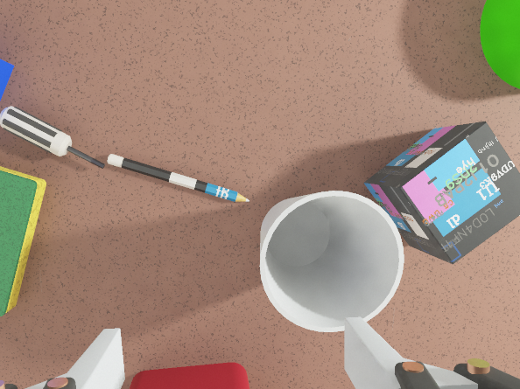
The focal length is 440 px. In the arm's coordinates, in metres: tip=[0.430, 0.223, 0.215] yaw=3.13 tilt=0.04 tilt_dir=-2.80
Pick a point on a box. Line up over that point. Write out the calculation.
Box: pixel (452, 191)
Where the gripper would land: (218, 234)
Offset right in the picture: about 0.158 m
Offset up in the picture: about 0.032 m
Picture right, in the arm's axes = (cos(yaw), sin(yaw)) = (cos(3.13), sin(3.13)) = (-1.000, 0.012)
Picture up, in the arm's axes = (-sin(yaw), cos(yaw)) = (-0.012, -1.000)
Move = offset right * picture right + offset up * picture up = 0.158 * (-1.000, 0.012) + 0.032 * (-0.012, -1.000) = (-0.158, -0.030) m
Target = tip + move = (0.430, 0.223) + (-0.158, -0.030) = (0.272, 0.193) m
Distance to move = sqrt((-0.158)^2 + (-0.030)^2) = 0.161 m
Already lined up (within 0.02 m)? 0.161 >= 0.02, so no
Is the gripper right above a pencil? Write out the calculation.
Pencil: pixel (175, 178)
Where the gripper would land: (218, 234)
Offset right in the picture: about -0.032 m
Offset up in the picture: about 0.048 m
Picture right, in the arm's axes = (cos(yaw), sin(yaw)) = (cos(3.13), sin(3.13)) = (-1.000, 0.012)
Picture up, in the arm's axes = (-sin(yaw), cos(yaw)) = (-0.012, -1.000)
Move = offset right * picture right + offset up * picture up = -0.032 * (-1.000, 0.012) + 0.048 * (-0.012, -1.000) = (0.031, -0.048) m
Target = tip + move = (0.430, 0.223) + (0.031, -0.048) = (0.461, 0.175) m
Distance to move = sqrt(0.031^2 + (-0.048)^2) = 0.057 m
Lined up (within 0.02 m)? 0.057 >= 0.02, so no
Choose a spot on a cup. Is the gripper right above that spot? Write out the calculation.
Cup: pixel (329, 259)
Where the gripper would land: (218, 234)
Offset right in the picture: about 0.087 m
Offset up in the picture: about -0.022 m
Picture right, in the arm's axes = (cos(yaw), sin(yaw)) = (cos(3.13), sin(3.13)) = (-1.000, 0.012)
Picture up, in the arm's axes = (-sin(yaw), cos(yaw)) = (-0.012, -1.000)
Move = offset right * picture right + offset up * picture up = 0.087 * (-1.000, 0.012) + (-0.022) * (-0.012, -1.000) = (-0.087, 0.023) m
Target = tip + move = (0.430, 0.223) + (-0.087, 0.023) = (0.343, 0.246) m
Distance to move = sqrt((-0.087)^2 + 0.023^2) = 0.090 m
Lined up (within 0.02 m)? 0.090 >= 0.02, so no
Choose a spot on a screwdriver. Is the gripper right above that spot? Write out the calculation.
Screwdriver: pixel (40, 134)
Where the gripper would land: (218, 234)
Offset right in the picture: about -0.130 m
Offset up in the picture: about 0.086 m
Picture right, in the arm's axes = (cos(yaw), sin(yaw)) = (cos(3.13), sin(3.13)) = (-1.000, 0.012)
Picture up, in the arm's axes = (-sin(yaw), cos(yaw)) = (-0.012, -1.000)
Move = offset right * picture right + offset up * picture up = -0.130 * (-1.000, 0.012) + 0.086 * (-0.012, -1.000) = (0.129, -0.088) m
Target = tip + move = (0.430, 0.223) + (0.129, -0.088) = (0.559, 0.135) m
Distance to move = sqrt(0.129^2 + (-0.088)^2) = 0.156 m
Lined up (within 0.02 m)? 0.156 >= 0.02, so no
